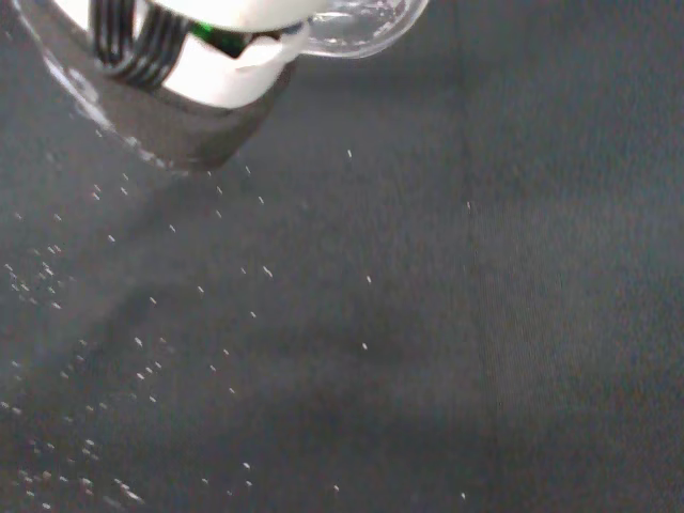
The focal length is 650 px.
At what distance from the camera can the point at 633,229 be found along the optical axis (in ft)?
0.71

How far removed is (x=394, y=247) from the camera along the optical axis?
221 mm

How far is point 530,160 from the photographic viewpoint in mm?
235

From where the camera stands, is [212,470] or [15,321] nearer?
[212,470]

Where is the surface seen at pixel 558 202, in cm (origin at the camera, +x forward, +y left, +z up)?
(22.4, -7.3, 1.9)

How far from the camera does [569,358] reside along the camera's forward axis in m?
0.19

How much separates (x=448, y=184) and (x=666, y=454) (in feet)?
0.36

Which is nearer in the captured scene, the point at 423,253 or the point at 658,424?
the point at 658,424

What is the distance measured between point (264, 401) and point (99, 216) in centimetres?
10.1

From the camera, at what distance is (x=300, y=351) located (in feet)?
0.67

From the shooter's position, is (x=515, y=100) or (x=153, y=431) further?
(x=515, y=100)

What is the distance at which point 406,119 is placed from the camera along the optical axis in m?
0.25

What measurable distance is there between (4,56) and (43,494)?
0.679ft

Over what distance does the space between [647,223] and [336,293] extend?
0.342ft

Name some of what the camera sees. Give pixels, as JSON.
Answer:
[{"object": "weighing funnel", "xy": [362, 27]}]

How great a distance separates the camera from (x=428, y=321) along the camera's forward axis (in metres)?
0.20

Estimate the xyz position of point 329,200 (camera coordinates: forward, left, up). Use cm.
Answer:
(23.5, 0.6, 2.1)

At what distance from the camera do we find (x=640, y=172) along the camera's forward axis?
8.92 inches
